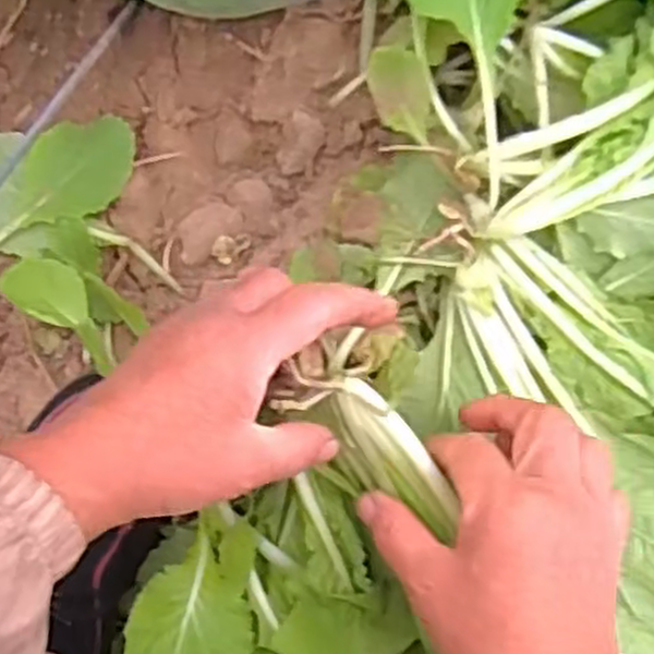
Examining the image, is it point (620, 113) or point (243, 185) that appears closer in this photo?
point (620, 113)

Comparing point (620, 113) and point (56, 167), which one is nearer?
point (620, 113)

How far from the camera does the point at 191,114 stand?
0.503 meters

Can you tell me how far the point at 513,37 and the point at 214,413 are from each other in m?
0.250

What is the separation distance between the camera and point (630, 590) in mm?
433

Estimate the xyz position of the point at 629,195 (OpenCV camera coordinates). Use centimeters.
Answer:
(13.5, -5.8, 42.7)

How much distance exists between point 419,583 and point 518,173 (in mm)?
195

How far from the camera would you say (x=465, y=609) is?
12.95 inches

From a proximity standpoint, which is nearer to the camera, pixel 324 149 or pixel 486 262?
pixel 486 262

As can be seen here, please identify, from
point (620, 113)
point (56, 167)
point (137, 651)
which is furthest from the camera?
point (56, 167)

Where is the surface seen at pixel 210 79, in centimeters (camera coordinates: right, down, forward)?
(-6.9, -14.1, 50.3)

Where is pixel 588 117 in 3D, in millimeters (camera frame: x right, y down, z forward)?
(113, -91, 416)

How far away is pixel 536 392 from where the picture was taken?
0.432 meters

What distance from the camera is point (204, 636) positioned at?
383 mm

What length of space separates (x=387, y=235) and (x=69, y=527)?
0.227 meters

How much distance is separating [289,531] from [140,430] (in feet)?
0.464

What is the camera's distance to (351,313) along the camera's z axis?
36.0cm

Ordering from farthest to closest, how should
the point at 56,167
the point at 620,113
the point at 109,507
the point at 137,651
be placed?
the point at 56,167
the point at 620,113
the point at 137,651
the point at 109,507

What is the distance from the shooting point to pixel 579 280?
1.440 ft

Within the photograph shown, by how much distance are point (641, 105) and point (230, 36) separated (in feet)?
0.722

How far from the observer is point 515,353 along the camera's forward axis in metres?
0.434

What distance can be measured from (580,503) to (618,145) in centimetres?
16.2

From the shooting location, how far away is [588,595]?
33.3cm
